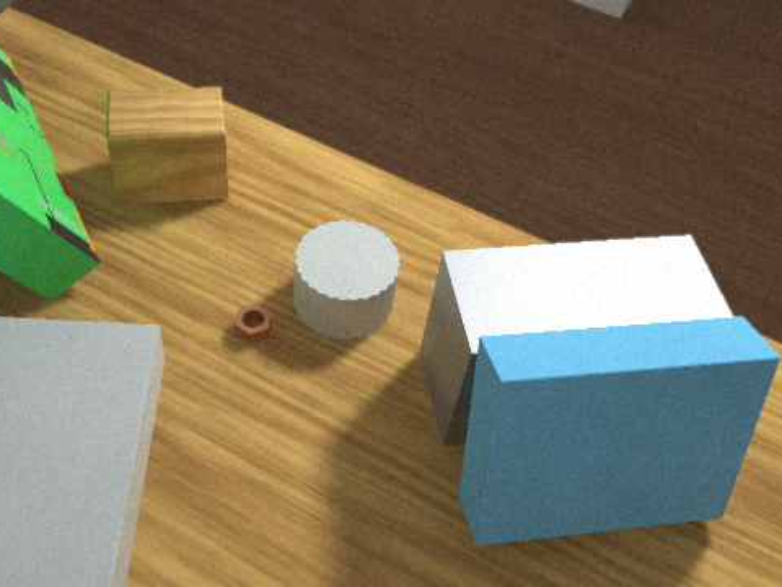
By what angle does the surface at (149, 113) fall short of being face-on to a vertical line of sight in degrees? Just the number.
0
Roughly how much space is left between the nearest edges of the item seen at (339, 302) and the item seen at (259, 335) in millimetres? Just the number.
14
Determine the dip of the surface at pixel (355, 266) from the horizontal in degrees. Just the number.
0
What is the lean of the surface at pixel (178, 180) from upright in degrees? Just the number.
0
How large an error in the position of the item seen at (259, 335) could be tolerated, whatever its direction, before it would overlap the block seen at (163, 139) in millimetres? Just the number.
80
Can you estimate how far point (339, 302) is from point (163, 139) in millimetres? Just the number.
125
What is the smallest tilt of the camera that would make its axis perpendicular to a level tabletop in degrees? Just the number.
39
